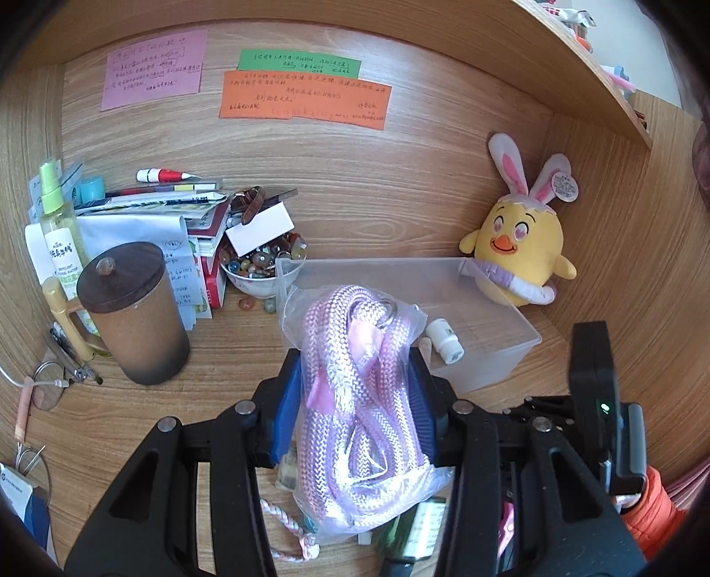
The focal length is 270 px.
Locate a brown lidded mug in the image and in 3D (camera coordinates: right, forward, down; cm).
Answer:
[133,320], at (-17.0, 15.7, 2.5)

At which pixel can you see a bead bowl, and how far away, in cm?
[260,275], 28.6 cm

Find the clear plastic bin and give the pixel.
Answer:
(488,360)

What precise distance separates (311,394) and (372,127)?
330 millimetres

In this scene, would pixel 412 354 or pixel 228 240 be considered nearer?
pixel 412 354

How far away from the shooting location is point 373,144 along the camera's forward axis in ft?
1.074

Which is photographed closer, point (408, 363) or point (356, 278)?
point (408, 363)

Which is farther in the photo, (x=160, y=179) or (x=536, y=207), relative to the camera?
(x=536, y=207)

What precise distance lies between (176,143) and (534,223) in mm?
496

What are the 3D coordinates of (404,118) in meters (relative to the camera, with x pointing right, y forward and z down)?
(0.067, 0.312, -0.227)

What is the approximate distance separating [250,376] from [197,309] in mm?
106

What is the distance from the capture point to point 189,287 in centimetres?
25.6

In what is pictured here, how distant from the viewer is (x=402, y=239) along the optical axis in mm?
434

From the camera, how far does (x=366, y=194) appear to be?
37.1cm

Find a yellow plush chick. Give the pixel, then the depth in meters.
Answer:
(519, 253), 0.340 meters

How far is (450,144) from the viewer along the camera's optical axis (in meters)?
0.349

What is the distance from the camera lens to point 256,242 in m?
0.284

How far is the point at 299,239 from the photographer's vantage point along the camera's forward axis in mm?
333

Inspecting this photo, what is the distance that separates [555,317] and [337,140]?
18.01 inches

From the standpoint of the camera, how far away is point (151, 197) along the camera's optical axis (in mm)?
204

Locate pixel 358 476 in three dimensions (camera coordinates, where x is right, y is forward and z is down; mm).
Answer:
(1, 91, 76)
